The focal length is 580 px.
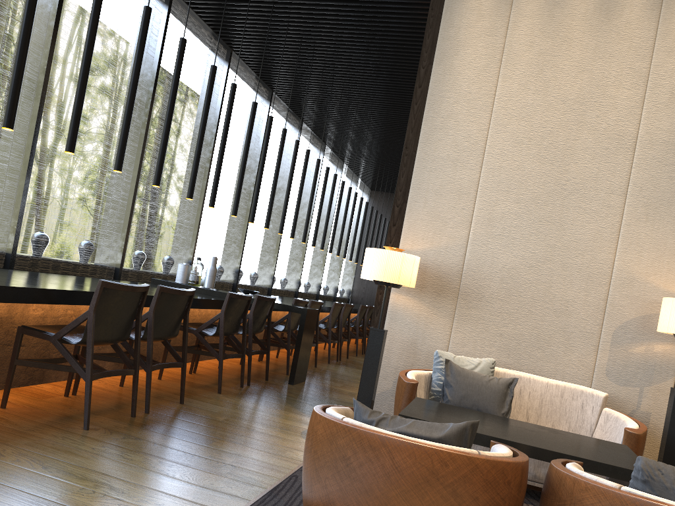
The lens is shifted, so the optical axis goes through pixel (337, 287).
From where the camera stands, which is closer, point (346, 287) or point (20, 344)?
point (20, 344)

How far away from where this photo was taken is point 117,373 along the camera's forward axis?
11.5ft

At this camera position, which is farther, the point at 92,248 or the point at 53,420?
the point at 92,248

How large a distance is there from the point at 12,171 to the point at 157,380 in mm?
2253

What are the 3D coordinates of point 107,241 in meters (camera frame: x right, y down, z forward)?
(-2.58, -0.52, 6.54)

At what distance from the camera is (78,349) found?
378cm

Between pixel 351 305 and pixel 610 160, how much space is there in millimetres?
4962

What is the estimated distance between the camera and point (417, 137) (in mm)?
4260

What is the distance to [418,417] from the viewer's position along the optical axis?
2.57 m

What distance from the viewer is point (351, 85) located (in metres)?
8.47

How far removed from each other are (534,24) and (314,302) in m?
3.81

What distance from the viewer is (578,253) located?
3926 mm

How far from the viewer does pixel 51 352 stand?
4.02m

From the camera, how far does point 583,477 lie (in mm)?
1800

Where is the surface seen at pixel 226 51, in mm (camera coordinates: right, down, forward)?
(-1512, -3220, 7943)

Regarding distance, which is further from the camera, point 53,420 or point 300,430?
point 300,430

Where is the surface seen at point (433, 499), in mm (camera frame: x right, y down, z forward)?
(288, 636, 1754)

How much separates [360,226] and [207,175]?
29.1ft

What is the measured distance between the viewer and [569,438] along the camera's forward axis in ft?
8.97

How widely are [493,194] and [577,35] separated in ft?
3.97

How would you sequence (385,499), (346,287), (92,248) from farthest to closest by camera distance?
1. (346,287)
2. (92,248)
3. (385,499)

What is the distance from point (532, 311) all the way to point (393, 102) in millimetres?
5701

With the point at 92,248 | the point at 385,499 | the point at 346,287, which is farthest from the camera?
the point at 346,287
